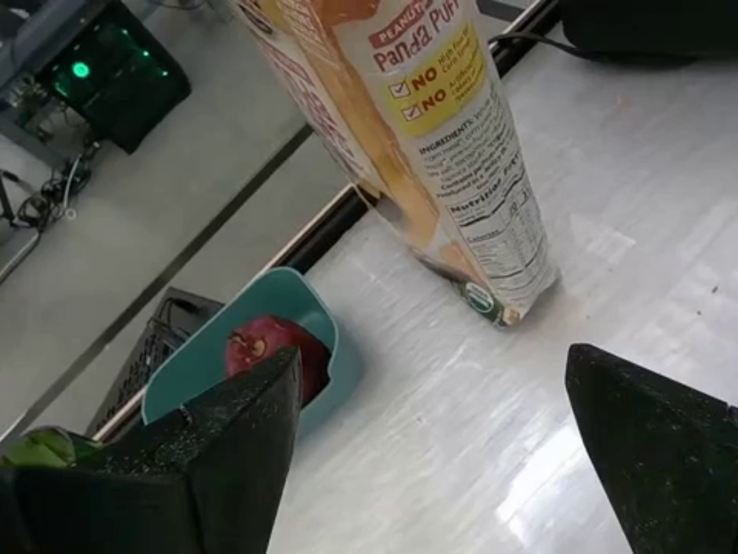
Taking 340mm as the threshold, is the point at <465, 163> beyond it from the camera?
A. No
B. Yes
A. No
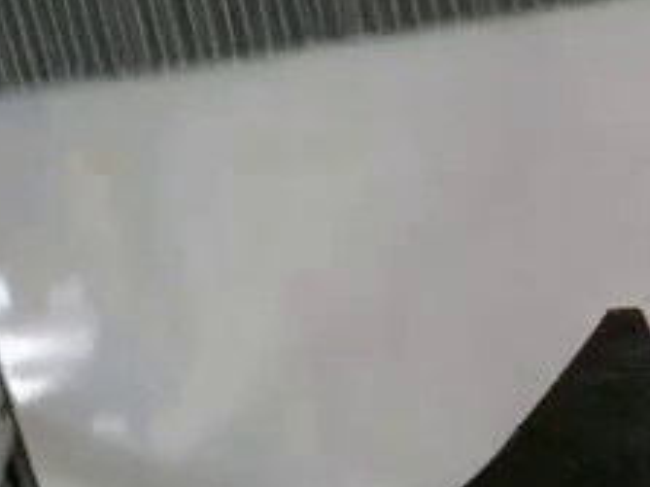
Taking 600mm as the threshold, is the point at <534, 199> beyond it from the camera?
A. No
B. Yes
A. No
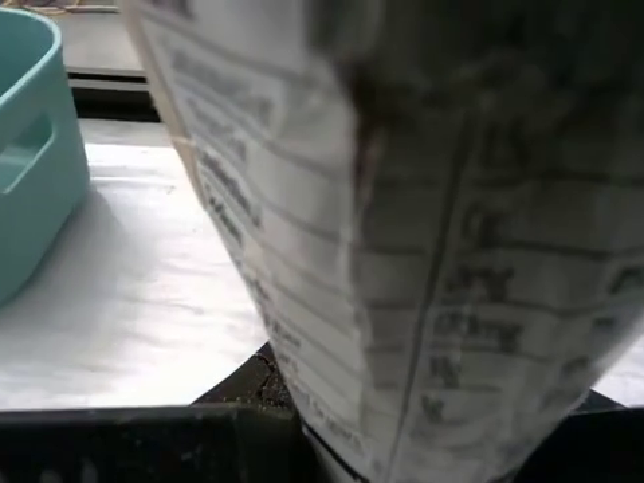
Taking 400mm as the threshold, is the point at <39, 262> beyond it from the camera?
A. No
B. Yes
A. No
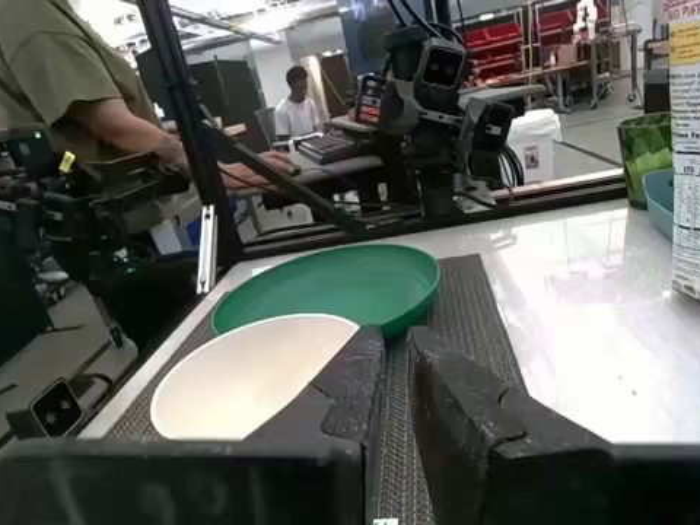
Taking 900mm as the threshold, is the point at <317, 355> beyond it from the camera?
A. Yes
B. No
B. No
